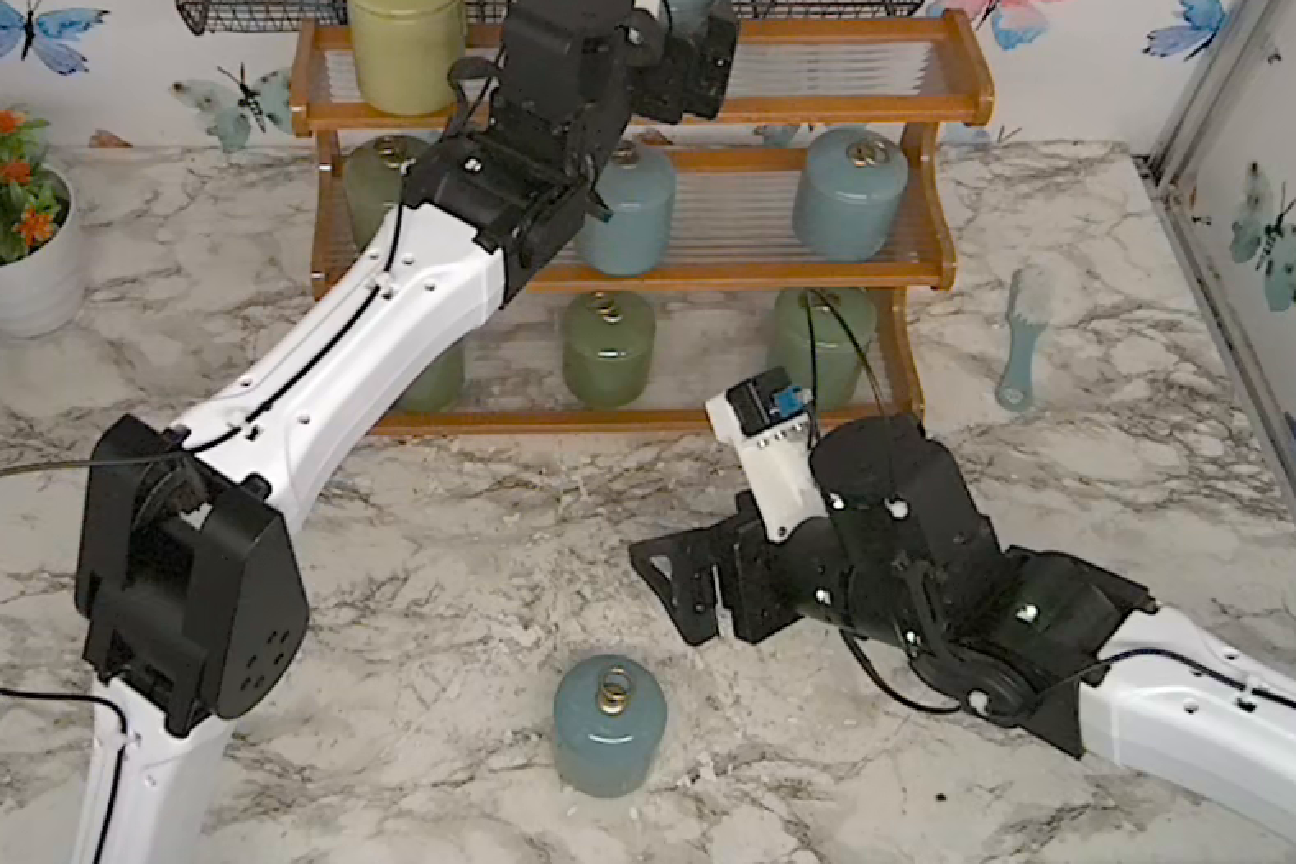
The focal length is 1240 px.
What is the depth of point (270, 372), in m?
0.56
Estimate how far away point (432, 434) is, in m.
1.04
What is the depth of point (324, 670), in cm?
91.1
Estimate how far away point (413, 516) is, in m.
0.99
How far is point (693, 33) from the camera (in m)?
0.76
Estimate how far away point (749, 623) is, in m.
0.70
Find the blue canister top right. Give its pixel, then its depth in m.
(608, 716), 0.805 m
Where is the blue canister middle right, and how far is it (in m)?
(848, 189), 0.916 m
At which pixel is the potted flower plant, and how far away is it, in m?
(2, 242), 1.033 m
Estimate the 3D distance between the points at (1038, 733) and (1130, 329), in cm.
63.6
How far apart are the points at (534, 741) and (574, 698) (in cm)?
8.0
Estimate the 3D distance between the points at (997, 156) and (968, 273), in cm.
16.9
